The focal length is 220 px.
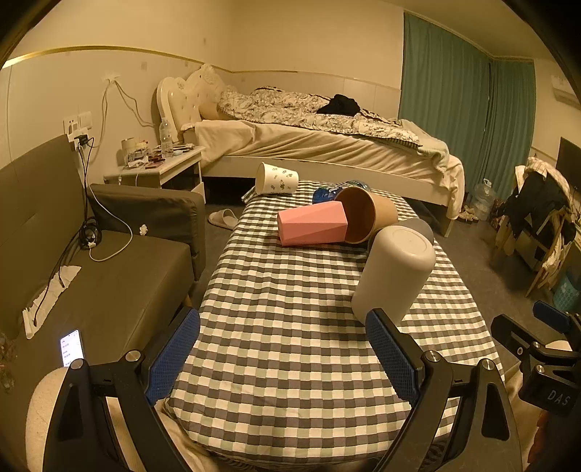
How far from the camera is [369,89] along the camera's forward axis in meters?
2.067

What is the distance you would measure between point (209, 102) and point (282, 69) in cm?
128.1

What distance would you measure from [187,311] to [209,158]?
1.358 metres

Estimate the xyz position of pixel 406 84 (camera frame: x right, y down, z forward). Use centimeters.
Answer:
(158.0, -209.4, 192.9)

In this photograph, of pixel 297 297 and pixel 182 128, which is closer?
pixel 297 297

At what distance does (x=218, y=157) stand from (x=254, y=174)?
251 mm

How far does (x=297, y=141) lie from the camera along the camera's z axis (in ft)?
3.948

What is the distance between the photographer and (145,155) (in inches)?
34.65

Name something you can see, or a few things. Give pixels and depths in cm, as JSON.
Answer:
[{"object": "pink faceted cup", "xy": [312, 223], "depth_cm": 31.3}, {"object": "checkered tablecloth", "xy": [291, 326], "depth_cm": 22.7}, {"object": "white patterned cup", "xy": [275, 179], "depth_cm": 44.8}]

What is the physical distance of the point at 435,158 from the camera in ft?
3.597

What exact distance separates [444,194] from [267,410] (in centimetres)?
163.7

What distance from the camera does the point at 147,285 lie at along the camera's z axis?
51.8cm

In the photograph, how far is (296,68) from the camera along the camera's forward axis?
2.031 meters

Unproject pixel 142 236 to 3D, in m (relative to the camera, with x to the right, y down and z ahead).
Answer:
(-0.493, -0.042, 0.682)

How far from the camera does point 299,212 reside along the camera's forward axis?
319 millimetres

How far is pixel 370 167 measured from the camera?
4.047 feet

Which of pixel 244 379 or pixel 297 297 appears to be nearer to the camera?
pixel 244 379

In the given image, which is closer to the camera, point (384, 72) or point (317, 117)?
point (317, 117)
